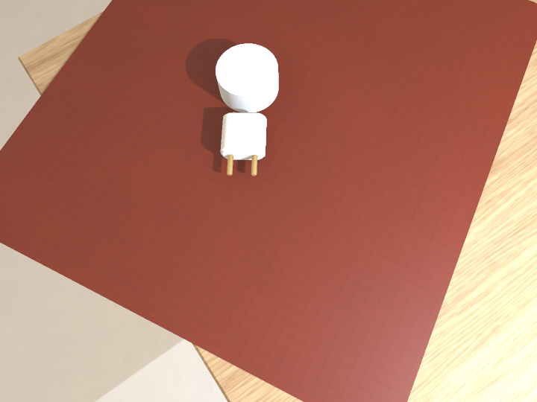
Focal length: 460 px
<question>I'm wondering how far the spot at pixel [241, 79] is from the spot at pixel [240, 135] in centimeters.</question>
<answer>5</answer>
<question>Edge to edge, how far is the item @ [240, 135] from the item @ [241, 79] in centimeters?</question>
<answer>1</answer>
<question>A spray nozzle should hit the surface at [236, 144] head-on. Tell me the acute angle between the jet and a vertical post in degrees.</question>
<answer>2</answer>
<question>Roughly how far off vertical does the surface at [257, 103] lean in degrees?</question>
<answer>0</answer>
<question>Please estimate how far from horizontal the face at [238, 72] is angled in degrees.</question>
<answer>0</answer>
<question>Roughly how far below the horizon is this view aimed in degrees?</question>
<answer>70</answer>
